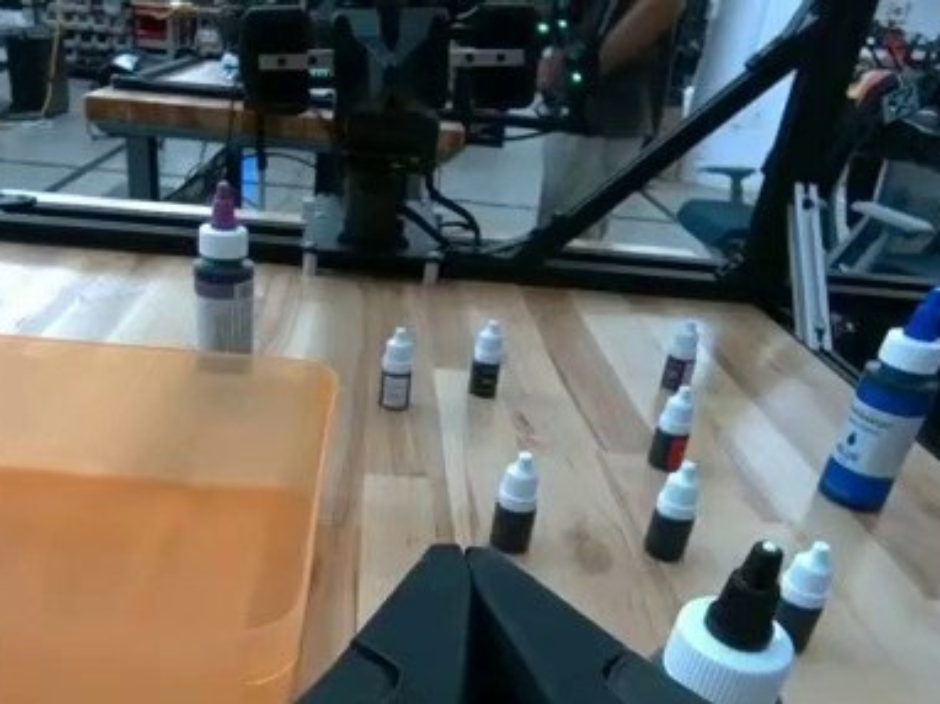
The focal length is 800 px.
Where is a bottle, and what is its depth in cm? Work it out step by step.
Position in the image: (896, 385)
Endpoints: (846, 506), (939, 289)
Size in the image = √((939 - 846)² + (506 - 289)²) = 236 px
True size ≈ 12.1 cm
Distance from the camera = focal length × true size / size in the image = 800 × 12.1 / 236 = 41.0 cm
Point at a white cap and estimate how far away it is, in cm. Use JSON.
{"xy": [736, 678], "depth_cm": 17.6}
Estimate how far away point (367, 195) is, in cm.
67.4
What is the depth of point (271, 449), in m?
0.37
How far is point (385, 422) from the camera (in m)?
0.43
